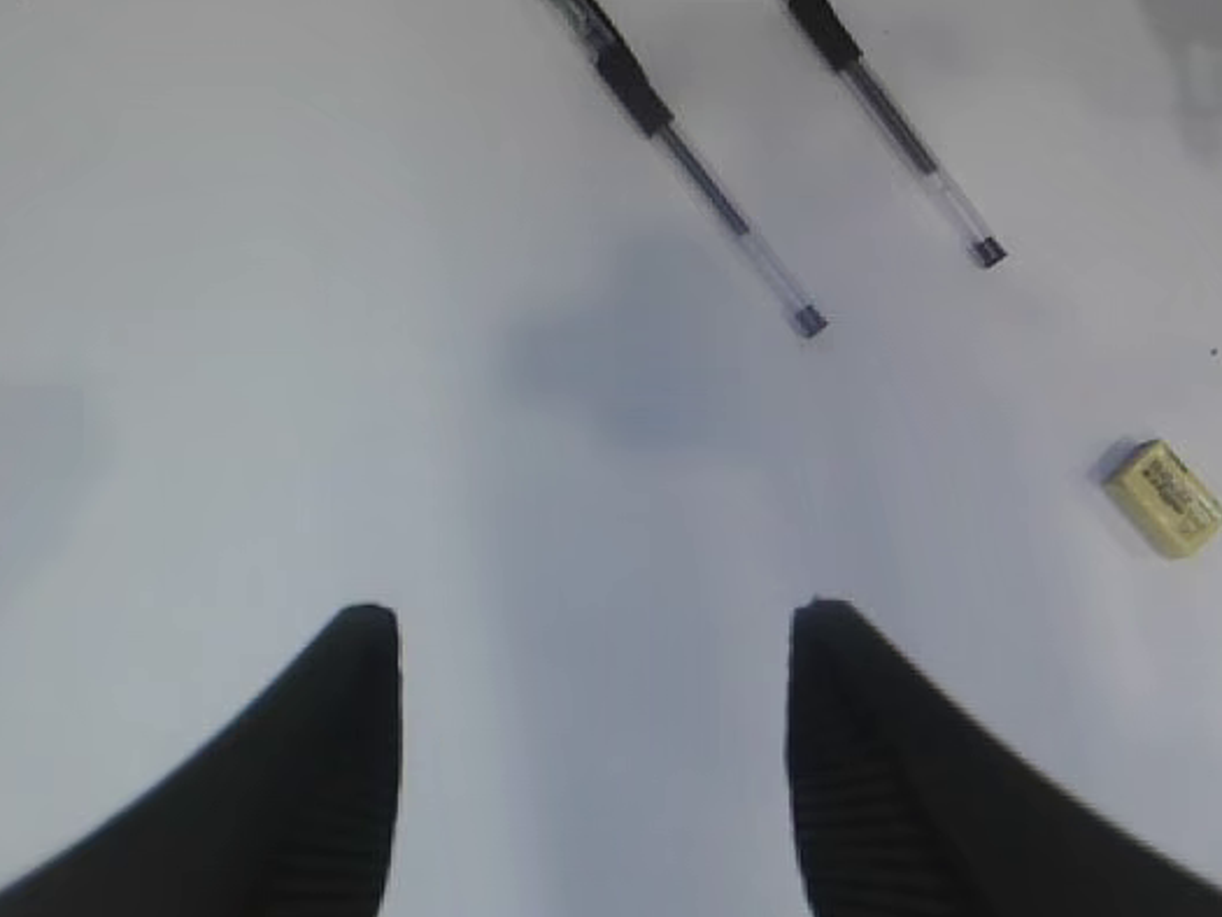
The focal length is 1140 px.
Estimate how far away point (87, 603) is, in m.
0.311
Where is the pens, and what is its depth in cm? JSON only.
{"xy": [680, 143], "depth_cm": 37.1}
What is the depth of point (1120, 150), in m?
0.404
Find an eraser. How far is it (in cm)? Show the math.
Location: (1169, 499)
Edge pixels: (1127, 459), (1205, 543)
Size in the image = sqrt((1205 - 1127)^2 + (543 - 459)^2) = 115 px
Actual size ≈ 3.5 cm
Depth = focal length * actual size / size in the image = 1140 * 3.5 / 115 = 34.7 cm
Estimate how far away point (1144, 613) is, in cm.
36.7
